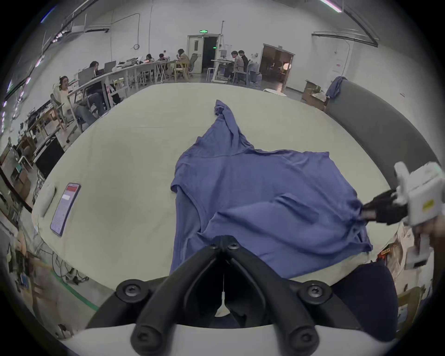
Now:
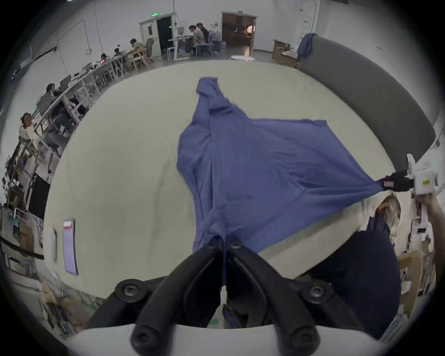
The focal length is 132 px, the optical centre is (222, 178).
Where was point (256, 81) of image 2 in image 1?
[281, 114]
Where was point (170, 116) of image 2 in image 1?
[198, 125]
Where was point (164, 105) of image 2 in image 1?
[194, 114]
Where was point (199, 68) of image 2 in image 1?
[231, 91]
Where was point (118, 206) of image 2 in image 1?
[127, 186]
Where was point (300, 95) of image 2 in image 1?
[318, 134]
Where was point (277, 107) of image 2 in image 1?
[296, 140]
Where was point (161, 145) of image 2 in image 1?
[185, 146]
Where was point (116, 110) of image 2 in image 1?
[148, 106]
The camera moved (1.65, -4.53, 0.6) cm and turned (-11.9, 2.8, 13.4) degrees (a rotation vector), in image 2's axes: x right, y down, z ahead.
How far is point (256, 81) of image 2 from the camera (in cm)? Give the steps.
Match in image 1: (281, 114)
Lens distortion: too large to triangulate
Estimated depth ≈ 59.6 cm
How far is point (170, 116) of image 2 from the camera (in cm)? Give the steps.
Match in image 1: (198, 125)
Lens distortion: too large to triangulate
Estimated depth ≈ 40.0 cm
